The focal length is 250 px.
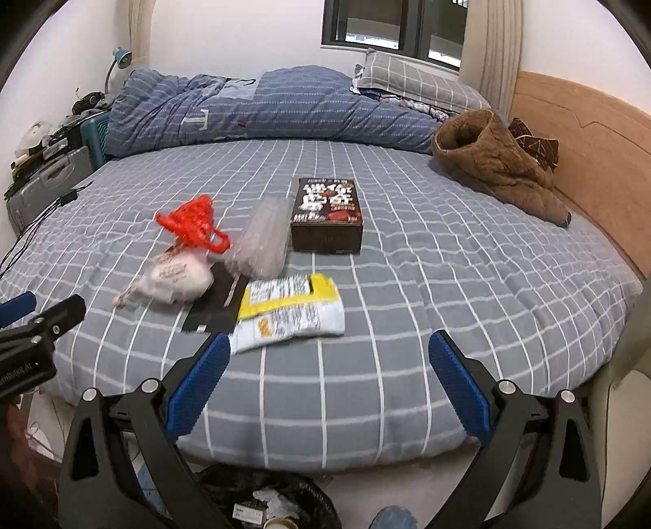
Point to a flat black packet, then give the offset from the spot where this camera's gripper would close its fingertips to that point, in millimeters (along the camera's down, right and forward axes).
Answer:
(214, 305), offset (5, -122, 108)

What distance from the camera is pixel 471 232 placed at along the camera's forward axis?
0.407 meters

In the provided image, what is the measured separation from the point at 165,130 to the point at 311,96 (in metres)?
0.608

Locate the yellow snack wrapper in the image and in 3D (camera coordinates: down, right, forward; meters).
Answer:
(291, 311), at (0.041, -0.035, 0.219)

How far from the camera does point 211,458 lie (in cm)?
15.9

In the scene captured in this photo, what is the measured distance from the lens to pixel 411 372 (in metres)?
0.205

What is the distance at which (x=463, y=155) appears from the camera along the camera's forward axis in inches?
23.00

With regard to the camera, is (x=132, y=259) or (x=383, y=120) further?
(x=383, y=120)

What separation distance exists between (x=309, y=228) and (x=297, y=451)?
0.791 ft

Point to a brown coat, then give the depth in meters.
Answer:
[501,171], 0.542 meters

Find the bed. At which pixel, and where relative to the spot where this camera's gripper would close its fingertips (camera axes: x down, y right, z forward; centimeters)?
(448, 285), offset (-1.1, 15.0, 17.0)

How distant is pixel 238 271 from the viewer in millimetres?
270

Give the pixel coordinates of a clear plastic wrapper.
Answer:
(263, 236)

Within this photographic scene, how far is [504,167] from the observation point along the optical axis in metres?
0.533

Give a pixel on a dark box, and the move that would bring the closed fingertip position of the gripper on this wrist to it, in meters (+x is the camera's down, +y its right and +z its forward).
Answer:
[328, 214], offset (-0.101, -0.005, 0.186)

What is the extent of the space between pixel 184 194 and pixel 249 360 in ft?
1.382

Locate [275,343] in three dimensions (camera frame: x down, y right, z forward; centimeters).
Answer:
(6.9, -4.9, 21.0)

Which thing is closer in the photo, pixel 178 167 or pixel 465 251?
pixel 465 251

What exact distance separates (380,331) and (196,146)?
972 millimetres

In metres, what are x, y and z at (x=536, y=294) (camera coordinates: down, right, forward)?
(0.043, 0.310, 0.282)

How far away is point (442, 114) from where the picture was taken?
2.740 feet

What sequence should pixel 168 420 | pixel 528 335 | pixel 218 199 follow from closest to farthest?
pixel 168 420, pixel 528 335, pixel 218 199

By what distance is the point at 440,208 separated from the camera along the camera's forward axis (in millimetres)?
473
